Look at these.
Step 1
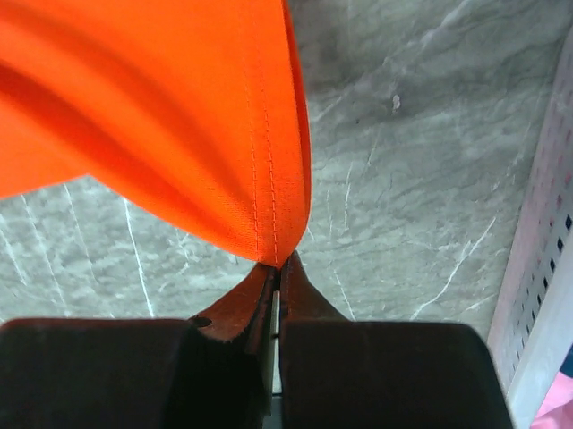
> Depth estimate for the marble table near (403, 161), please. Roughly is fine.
20 cm
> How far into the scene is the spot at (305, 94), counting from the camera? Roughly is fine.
18 cm
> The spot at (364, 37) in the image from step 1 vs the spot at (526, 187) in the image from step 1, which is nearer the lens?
the spot at (364, 37) in the image from step 1
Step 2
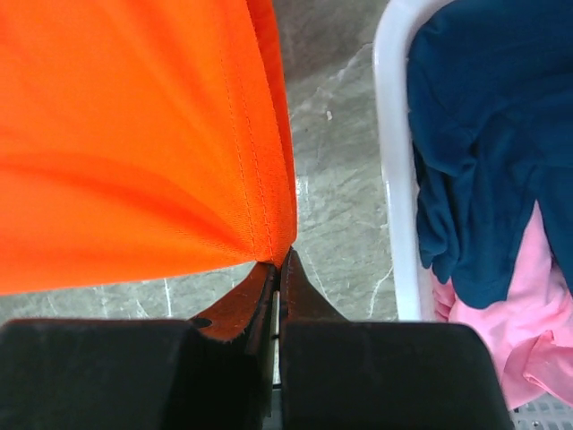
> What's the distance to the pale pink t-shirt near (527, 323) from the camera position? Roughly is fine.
29 cm
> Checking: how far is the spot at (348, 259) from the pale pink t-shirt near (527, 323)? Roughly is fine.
16 cm
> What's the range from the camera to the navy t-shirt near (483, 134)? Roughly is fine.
22 cm
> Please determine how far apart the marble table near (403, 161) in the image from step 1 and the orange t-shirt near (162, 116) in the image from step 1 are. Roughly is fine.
13 cm
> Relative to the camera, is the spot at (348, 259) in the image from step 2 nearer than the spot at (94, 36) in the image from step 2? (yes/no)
no
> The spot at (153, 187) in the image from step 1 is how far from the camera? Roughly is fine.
21 cm
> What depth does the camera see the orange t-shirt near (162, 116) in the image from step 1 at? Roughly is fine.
18 cm
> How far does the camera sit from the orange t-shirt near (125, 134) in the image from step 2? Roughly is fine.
25 cm
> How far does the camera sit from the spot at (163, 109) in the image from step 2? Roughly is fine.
24 cm
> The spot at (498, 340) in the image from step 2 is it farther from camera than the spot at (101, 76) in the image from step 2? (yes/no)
yes
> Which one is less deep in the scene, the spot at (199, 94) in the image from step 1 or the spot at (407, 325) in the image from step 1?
the spot at (407, 325) in the image from step 1
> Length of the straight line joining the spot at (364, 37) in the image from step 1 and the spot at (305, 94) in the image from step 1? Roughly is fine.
4 cm
